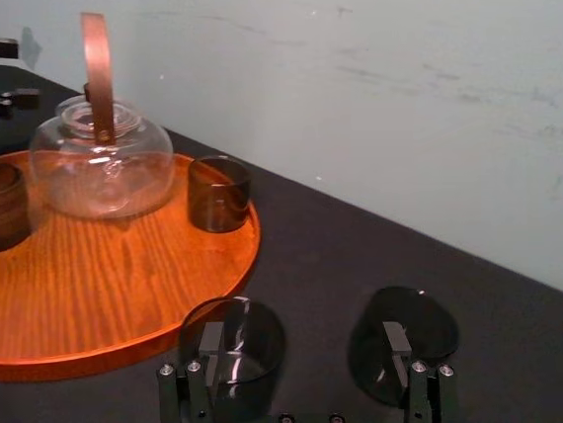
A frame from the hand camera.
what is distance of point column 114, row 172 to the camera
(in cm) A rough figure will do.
37 centimetres
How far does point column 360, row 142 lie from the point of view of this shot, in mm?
485 millimetres
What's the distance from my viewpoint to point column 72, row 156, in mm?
364 millimetres
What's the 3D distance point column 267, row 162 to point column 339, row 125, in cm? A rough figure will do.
13 centimetres
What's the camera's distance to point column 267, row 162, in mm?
569 millimetres
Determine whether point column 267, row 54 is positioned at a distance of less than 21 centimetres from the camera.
No
